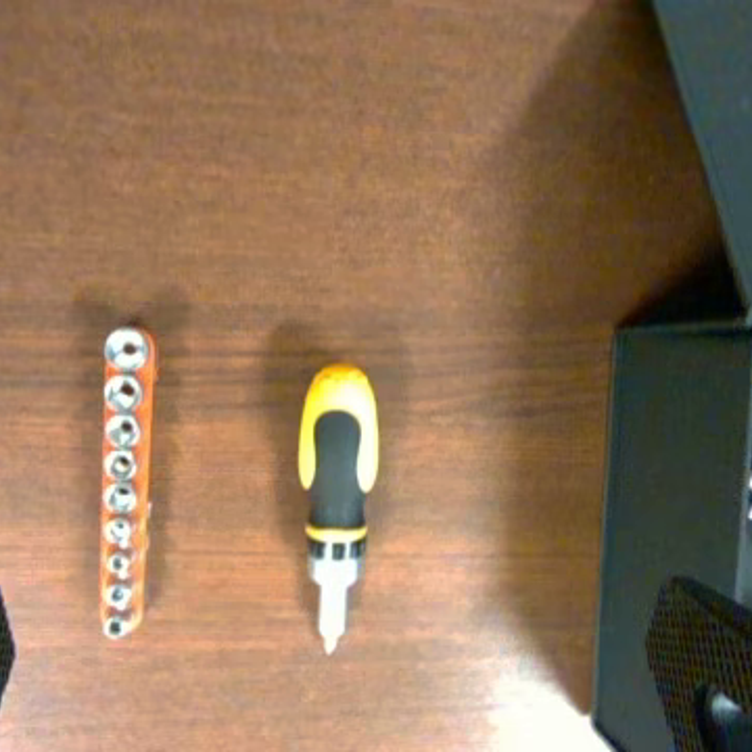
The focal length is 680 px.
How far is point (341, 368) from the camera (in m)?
0.262
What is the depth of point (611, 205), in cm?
29.4
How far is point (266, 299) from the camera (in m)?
0.278
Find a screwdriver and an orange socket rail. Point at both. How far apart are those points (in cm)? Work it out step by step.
Screwdriver: pixel (339, 425), depth ≈ 25.5 cm
Orange socket rail: pixel (130, 345), depth ≈ 25.9 cm
Offset across the image ≈ 8.5 cm
Depth offset = 25.9 − 25.5 = 0.4 cm
Straight-line distance = √(offset across the image² + depth offset²) = √(8.5² + 0.4²) = 8.5 cm
